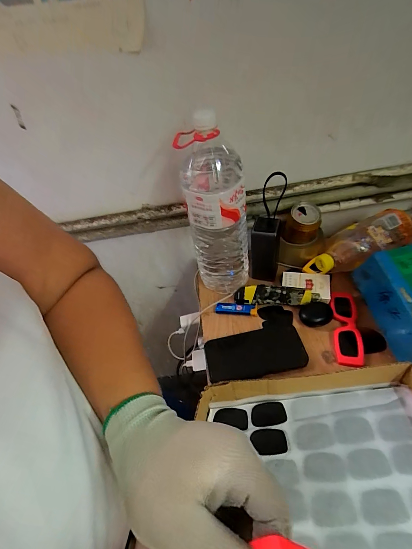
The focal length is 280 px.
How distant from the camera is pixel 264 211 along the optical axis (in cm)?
57.8

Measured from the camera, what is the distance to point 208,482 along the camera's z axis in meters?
0.167

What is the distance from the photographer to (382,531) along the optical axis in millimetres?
305

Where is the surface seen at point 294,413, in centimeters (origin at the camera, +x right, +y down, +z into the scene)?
(12.6, 19.8, 39.4)

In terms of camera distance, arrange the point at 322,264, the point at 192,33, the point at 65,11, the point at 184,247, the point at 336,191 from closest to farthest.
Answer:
the point at 192,33, the point at 65,11, the point at 322,264, the point at 336,191, the point at 184,247

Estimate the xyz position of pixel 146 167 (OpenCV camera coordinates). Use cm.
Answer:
(-11.3, -20.4, 53.0)

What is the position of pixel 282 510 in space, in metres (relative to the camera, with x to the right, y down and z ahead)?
(0.045, 0.138, 0.162)

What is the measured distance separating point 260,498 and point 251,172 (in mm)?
699

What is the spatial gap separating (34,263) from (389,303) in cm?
46.0

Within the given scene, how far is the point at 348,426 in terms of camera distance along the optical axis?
376 mm

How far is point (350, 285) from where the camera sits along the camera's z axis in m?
0.547

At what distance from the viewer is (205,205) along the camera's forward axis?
1.396ft

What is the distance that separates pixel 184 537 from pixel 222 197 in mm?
370

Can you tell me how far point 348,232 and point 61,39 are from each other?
0.562m

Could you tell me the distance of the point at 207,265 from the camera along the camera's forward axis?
54.3cm

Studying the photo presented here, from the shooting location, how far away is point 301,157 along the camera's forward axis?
625 mm

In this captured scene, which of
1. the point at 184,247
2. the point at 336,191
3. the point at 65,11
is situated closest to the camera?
the point at 65,11

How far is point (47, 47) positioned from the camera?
0.402 metres

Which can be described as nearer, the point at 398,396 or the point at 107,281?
the point at 107,281

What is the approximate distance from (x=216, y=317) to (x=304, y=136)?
39.1 centimetres

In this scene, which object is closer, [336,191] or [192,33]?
[192,33]

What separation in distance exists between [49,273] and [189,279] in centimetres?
48.0

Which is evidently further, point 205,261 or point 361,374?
point 205,261
